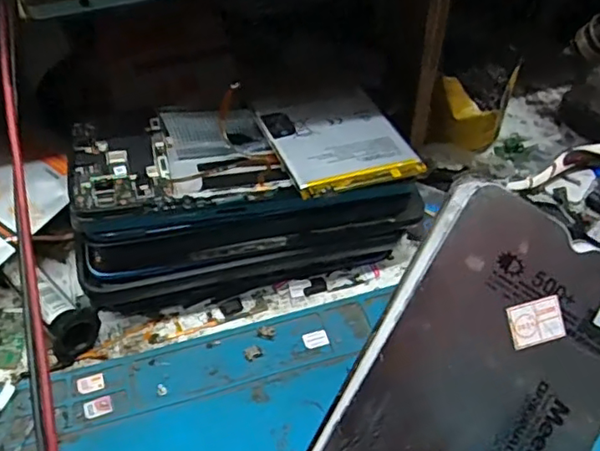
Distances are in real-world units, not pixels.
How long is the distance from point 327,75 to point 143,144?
4.45 inches

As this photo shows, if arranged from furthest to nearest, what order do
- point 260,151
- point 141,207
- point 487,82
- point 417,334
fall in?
point 487,82, point 260,151, point 141,207, point 417,334

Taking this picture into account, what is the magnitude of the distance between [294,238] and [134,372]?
0.105 meters

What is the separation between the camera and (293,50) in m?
0.359

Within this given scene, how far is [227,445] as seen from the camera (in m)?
0.259

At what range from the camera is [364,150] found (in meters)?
0.282

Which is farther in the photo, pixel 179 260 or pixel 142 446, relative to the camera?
pixel 179 260

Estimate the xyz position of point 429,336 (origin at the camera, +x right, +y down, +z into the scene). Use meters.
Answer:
(0.036, 0.031, 0.160)

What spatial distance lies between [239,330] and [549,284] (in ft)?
0.583

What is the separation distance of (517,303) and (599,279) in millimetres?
25

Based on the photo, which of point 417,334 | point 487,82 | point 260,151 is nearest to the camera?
point 417,334

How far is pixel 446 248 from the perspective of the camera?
6.30 inches

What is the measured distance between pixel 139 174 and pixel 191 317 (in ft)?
0.286

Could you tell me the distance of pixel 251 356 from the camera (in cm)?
29.1

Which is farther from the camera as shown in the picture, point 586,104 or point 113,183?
point 586,104

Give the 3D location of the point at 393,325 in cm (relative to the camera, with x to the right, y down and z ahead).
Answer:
(2.6, 2.8, 15.9)

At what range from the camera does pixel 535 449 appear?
0.163 meters

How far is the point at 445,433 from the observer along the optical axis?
0.526ft

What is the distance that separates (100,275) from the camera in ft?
0.932

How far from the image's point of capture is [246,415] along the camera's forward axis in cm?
26.8

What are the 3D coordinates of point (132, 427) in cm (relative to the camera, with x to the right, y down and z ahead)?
(-7.8, 9.5, 26.8)

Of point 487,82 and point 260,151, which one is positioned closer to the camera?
point 260,151

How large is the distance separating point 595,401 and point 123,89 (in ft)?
0.914
